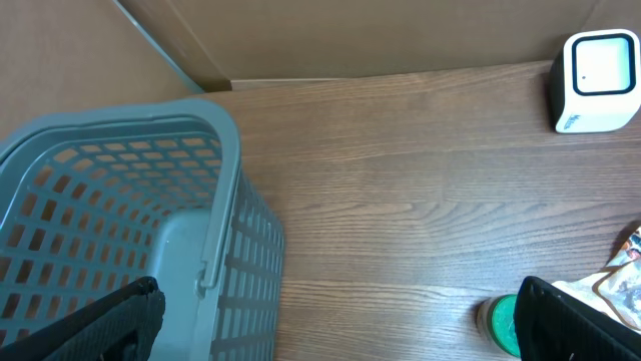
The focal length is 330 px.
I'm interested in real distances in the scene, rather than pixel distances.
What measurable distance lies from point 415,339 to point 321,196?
255 mm

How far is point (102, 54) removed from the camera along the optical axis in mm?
555

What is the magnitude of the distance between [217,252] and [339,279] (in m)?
0.283

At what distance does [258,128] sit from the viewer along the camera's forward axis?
637 mm

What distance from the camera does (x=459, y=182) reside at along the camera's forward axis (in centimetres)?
50.8

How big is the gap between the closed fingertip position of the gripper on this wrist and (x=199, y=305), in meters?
0.183

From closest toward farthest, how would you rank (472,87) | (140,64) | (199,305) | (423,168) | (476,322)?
(199,305), (476,322), (423,168), (472,87), (140,64)

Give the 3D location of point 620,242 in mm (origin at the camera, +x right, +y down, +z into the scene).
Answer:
(398, 81, 429)

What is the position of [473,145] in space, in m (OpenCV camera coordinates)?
(0.245, -0.057, 0.524)

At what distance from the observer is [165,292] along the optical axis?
1.795 feet

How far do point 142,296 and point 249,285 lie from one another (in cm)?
29.1

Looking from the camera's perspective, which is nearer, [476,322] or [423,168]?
[476,322]

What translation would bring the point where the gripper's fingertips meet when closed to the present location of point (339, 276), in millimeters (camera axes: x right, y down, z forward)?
(28, 111, 401)

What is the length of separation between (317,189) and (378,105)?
18.9 centimetres

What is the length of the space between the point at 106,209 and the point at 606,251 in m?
0.677

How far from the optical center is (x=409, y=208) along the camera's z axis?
51.0 centimetres

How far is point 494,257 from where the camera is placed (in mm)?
456

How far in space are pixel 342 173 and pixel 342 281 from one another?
17.7 cm

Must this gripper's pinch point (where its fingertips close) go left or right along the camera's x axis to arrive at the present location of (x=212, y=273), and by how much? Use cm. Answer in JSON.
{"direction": "left", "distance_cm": 8.1}

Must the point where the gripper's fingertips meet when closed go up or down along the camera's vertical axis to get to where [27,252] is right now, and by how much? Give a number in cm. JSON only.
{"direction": "down", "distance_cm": 4.2}

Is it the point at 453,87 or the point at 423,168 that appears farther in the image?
the point at 453,87

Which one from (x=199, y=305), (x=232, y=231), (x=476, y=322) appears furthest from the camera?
(x=476, y=322)

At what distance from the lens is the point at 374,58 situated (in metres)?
0.616

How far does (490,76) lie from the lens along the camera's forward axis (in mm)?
563

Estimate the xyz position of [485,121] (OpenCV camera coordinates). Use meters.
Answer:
(0.271, -0.098, 0.535)

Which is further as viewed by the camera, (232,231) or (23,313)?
(23,313)

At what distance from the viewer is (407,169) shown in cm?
53.5
